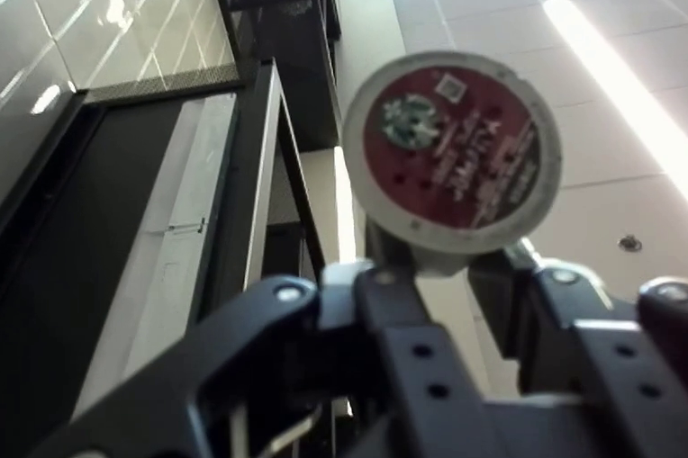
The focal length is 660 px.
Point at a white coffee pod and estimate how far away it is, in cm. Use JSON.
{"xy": [457, 153], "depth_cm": 13.6}
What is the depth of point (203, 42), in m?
1.836
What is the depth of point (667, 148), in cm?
224.1
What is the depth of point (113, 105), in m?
1.012
